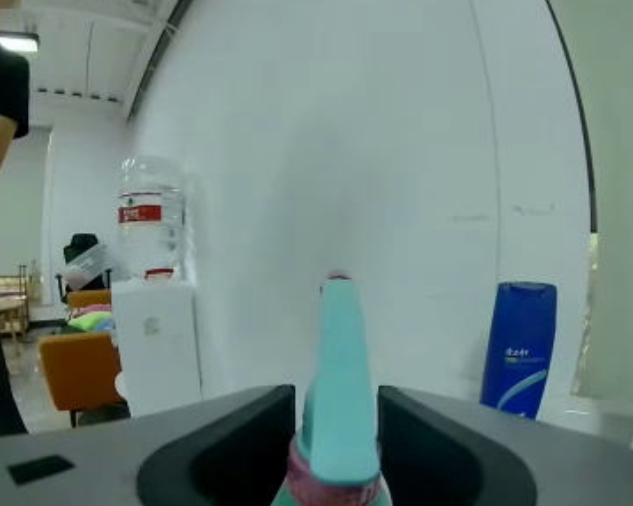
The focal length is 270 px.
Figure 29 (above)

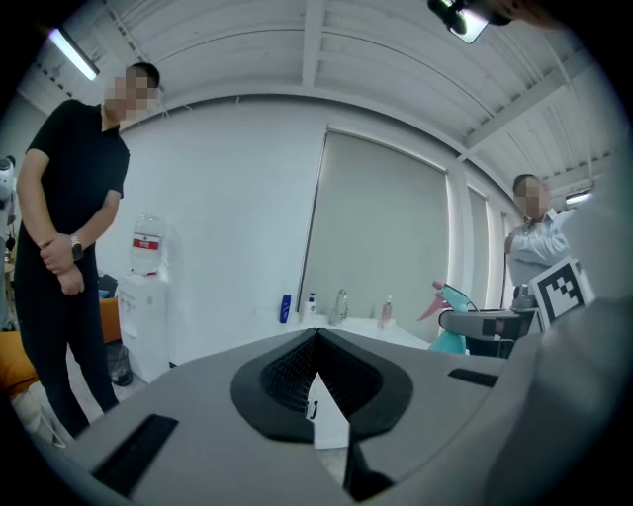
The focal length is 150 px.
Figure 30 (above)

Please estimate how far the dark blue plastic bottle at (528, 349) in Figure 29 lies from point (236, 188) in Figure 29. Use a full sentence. The 3D distance between the dark blue plastic bottle at (528, 349) in Figure 29 and point (236, 188) in Figure 29 comes to 69.7 centimeters.
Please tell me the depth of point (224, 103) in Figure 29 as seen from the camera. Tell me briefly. Point (224, 103) in Figure 29 sits 78.7 centimeters from the camera.
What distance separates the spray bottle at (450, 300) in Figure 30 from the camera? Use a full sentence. The camera depth at the spray bottle at (450, 300) in Figure 30 is 17.3 centimeters.
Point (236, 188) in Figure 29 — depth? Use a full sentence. Along the camera's viewing axis, point (236, 188) in Figure 29 is 69.5 centimeters out.
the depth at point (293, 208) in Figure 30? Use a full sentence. Measured from the camera, point (293, 208) in Figure 30 is 101.1 centimeters away.
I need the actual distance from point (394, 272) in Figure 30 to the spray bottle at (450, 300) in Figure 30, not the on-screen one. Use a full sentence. The segment joining point (394, 272) in Figure 30 and the spray bottle at (450, 300) in Figure 30 has a length of 115.5 centimeters.
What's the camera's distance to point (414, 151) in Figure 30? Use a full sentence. The estimated depth of point (414, 151) in Figure 30 from the camera is 131.2 centimeters.
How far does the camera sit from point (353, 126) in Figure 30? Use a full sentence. Point (353, 126) in Figure 30 appears at a camera distance of 120.7 centimeters.
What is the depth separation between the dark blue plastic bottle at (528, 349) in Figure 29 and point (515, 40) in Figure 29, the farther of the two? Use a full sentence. Subtracting the depth of the dark blue plastic bottle at (528, 349) in Figure 29 from that of point (515, 40) in Figure 29 gives 4.8 centimeters.
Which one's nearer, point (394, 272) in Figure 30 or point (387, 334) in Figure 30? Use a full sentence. From the camera's viewpoint, the closer of point (394, 272) in Figure 30 and point (387, 334) in Figure 30 is point (387, 334) in Figure 30.
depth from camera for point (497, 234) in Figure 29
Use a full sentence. The camera sees point (497, 234) in Figure 29 at a depth of 25.7 centimeters.
